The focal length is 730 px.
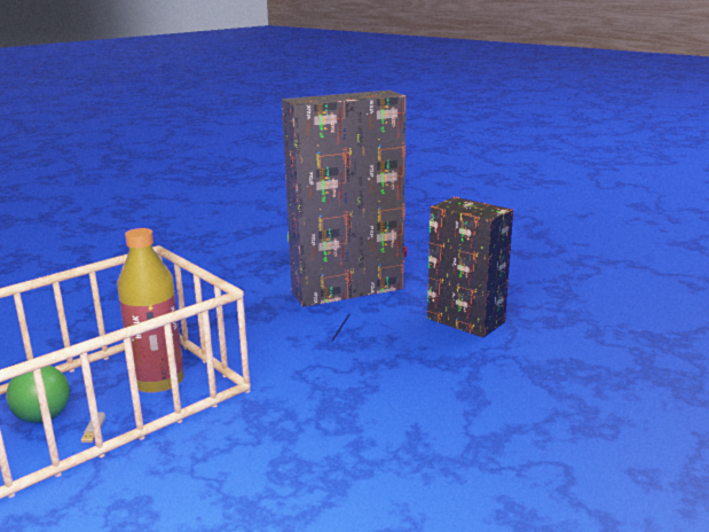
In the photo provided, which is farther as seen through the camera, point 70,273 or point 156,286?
point 70,273

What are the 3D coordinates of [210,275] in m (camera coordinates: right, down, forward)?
(-0.173, 0.012, 0.873)

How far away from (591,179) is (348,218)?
86.3 centimetres

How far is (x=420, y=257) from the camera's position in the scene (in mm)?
1276

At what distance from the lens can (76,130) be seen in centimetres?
232.0

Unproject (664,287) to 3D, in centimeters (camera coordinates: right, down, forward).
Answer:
(48.6, 3.3, 114.7)

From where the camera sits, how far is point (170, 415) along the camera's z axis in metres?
0.815

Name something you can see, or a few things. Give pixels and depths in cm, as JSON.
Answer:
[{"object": "ball", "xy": [28, 396], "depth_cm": 78.9}, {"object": "bottle", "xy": [146, 303], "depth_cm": 83.8}, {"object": "box", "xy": [469, 265], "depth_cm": 97.7}]

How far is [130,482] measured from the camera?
0.730 meters

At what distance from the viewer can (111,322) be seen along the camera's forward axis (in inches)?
41.64

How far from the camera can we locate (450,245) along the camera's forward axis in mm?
988

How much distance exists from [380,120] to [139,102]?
6.500 feet

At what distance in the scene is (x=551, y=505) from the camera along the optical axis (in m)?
0.692

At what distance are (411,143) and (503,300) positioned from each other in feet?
3.702

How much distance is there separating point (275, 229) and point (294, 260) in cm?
33.5

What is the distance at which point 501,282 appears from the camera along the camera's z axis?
99.9cm
